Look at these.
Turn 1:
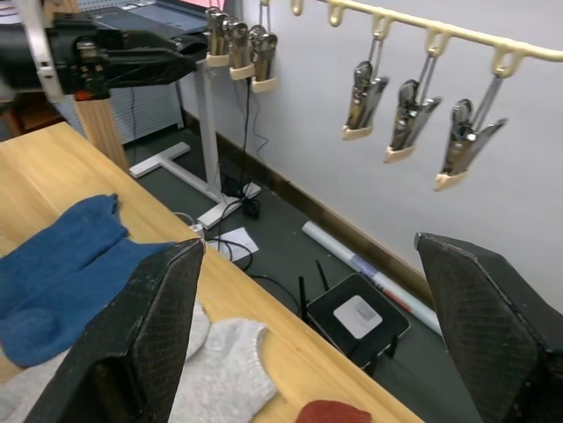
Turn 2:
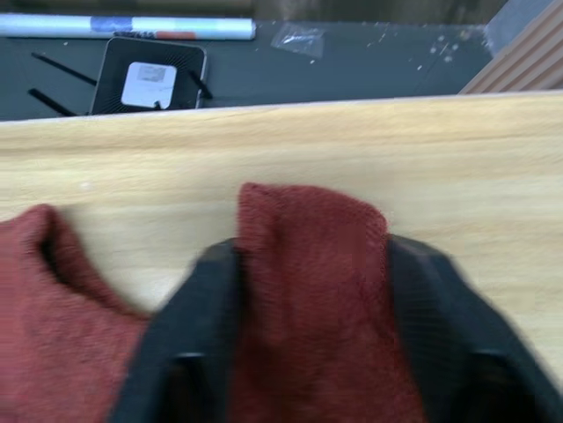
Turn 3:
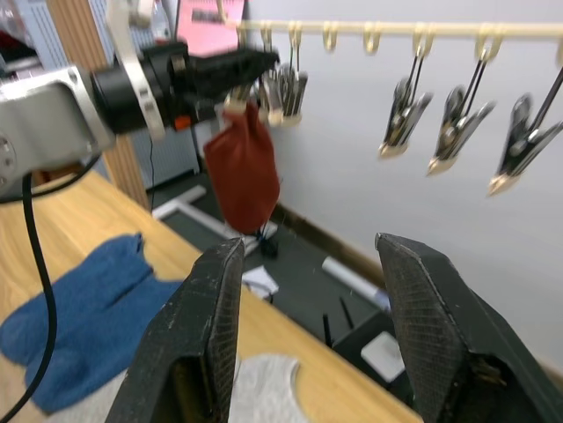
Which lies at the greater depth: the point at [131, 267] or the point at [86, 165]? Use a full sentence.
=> Out of the point at [131, 267] and the point at [86, 165], the one further from the camera is the point at [131, 267].
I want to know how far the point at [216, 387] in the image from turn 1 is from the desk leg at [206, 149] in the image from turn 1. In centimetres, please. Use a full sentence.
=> The real-world distance between the point at [216, 387] in the image from turn 1 and the desk leg at [206, 149] in the image from turn 1 is approximately 102.1 cm.
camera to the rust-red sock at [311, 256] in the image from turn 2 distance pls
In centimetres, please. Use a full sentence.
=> Looking through the camera, the rust-red sock at [311, 256] in the image from turn 2 is about 9.5 cm away.
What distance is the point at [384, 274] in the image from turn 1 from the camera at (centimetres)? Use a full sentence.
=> Along the camera's viewing axis, the point at [384, 274] in the image from turn 1 is 112.5 cm out.
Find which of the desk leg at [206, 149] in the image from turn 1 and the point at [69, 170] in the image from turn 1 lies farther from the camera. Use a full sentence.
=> Of the desk leg at [206, 149] in the image from turn 1 and the point at [69, 170] in the image from turn 1, the more remote from the camera is the desk leg at [206, 149] in the image from turn 1.
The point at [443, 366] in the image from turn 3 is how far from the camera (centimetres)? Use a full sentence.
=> The z-distance from the camera to the point at [443, 366] in the image from turn 3 is 6.4 cm.
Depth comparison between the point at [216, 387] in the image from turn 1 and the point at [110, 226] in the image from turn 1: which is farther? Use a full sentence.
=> Looking at the point at [216, 387] in the image from turn 1 and the point at [110, 226] in the image from turn 1, the one further back is the point at [110, 226] in the image from turn 1.
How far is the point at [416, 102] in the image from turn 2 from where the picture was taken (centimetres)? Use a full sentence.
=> The camera is separated from the point at [416, 102] in the image from turn 2 by 11.8 cm.
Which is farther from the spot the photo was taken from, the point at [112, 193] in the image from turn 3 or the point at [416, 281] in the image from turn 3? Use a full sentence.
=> Between the point at [112, 193] in the image from turn 3 and the point at [416, 281] in the image from turn 3, the one lying at greater depth is the point at [112, 193] in the image from turn 3.
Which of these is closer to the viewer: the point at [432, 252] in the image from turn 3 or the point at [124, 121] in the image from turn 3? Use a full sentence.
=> Comparing the point at [432, 252] in the image from turn 3 with the point at [124, 121] in the image from turn 3, the nearer to the camera is the point at [432, 252] in the image from turn 3.
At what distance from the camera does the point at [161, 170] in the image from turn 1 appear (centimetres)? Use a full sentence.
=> The camera depth at the point at [161, 170] in the image from turn 1 is 148.3 cm.
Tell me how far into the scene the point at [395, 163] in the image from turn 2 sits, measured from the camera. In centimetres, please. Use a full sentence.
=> Seen from the camera, the point at [395, 163] in the image from turn 2 lies at a depth of 11.3 cm.
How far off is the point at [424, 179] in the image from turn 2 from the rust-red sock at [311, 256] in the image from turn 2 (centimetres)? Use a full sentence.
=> The distance of the rust-red sock at [311, 256] in the image from turn 2 from the point at [424, 179] in the image from turn 2 is about 4.8 cm.
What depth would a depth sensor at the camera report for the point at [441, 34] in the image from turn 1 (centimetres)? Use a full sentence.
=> Along the camera's viewing axis, the point at [441, 34] in the image from turn 1 is 18.0 cm out.
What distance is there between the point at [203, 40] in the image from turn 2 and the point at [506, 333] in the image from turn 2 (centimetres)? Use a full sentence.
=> The point at [506, 333] in the image from turn 2 lies at a distance from the point at [203, 40] in the image from turn 2 of about 93.2 cm.
